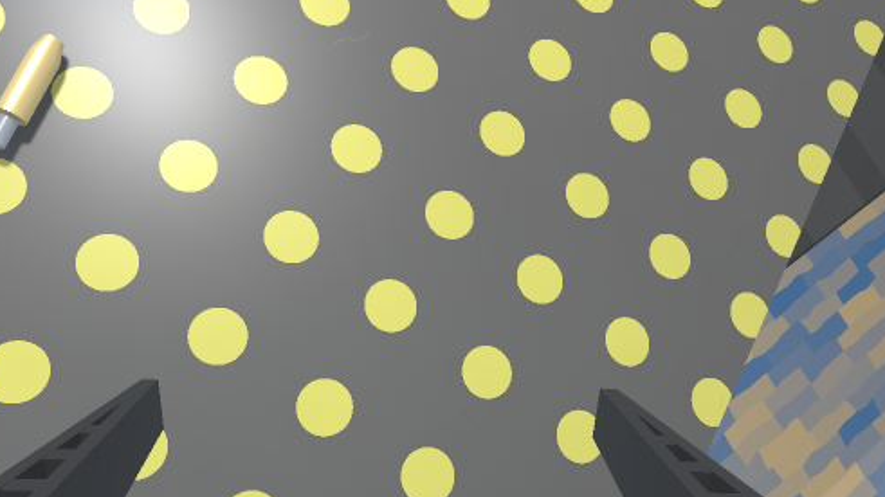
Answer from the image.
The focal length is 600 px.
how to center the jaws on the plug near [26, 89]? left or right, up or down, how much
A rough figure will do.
Left by 11 cm / up by 8 cm
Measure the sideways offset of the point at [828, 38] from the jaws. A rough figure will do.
Right by 22 cm
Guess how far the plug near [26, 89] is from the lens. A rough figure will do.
19 cm
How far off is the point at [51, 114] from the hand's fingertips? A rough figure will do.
15 cm
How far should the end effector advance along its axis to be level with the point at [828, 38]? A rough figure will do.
18 cm
